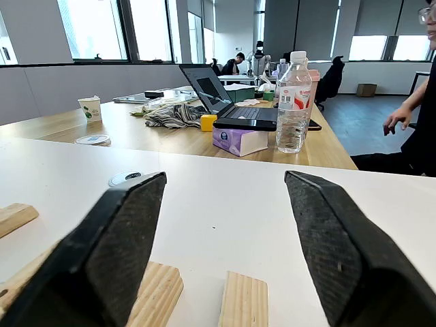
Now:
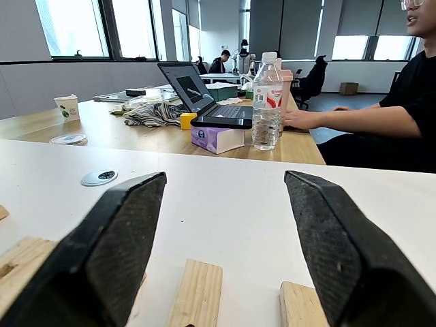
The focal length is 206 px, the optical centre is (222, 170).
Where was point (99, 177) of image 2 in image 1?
[126, 178]
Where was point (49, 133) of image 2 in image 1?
[73, 133]
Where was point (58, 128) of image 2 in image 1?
[82, 129]
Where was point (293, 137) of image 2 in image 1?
[319, 140]
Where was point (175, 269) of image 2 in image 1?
[212, 280]
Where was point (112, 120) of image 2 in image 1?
[133, 121]
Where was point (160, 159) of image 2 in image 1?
[183, 161]
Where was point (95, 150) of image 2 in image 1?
[118, 151]
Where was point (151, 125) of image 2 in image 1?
[171, 127]
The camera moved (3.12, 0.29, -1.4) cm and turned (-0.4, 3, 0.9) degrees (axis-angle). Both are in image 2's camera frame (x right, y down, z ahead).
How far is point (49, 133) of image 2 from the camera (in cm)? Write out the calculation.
In image 1: (73, 133)
Lens distortion: small
Without the rotation = (73, 133) rotated by (0.4, -3, -0.9) degrees = (55, 132)
Disparity in x = 55 - 49 = 6 px, too small to triangulate
Depth by eye ≈ 66.7 cm
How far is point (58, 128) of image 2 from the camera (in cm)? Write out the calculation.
In image 1: (82, 129)
Lens distortion: small
Without the rotation = (82, 129) rotated by (0.4, -3, -0.9) degrees = (65, 128)
Disparity in x = 65 - 58 = 7 px, too small to triangulate
Depth by eye ≈ 71.3 cm
